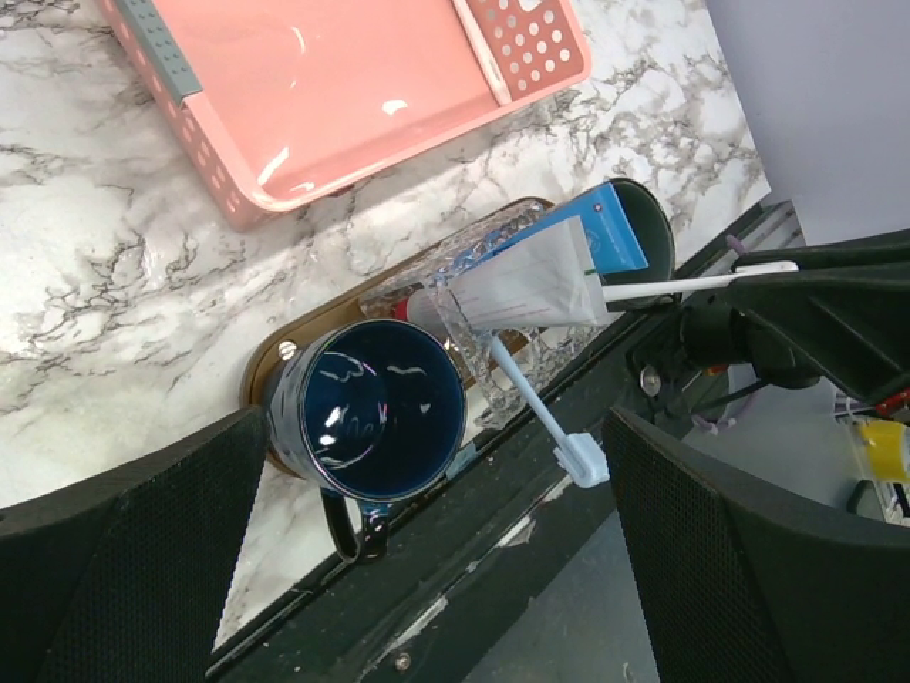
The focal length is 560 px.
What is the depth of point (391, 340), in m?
0.292
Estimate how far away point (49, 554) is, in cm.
7.1
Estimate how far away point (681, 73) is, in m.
0.640
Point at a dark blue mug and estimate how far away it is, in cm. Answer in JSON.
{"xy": [364, 406], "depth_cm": 34.1}
